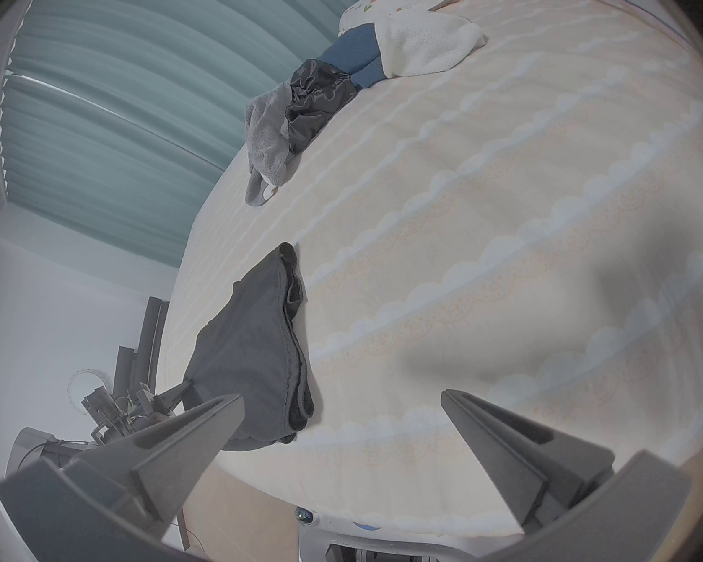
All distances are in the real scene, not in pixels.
The point at (511, 129) and the point at (435, 274) are 14 cm apart.
The point at (399, 242) appears at a camera distance of 17 cm.
From the point at (256, 274) to the point at (399, 242) it is 20 cm.
Taking depth into account, the point at (210, 116) and the point at (284, 372) are 174 cm apart.
The camera is separated from the point at (231, 220) by 54 cm.
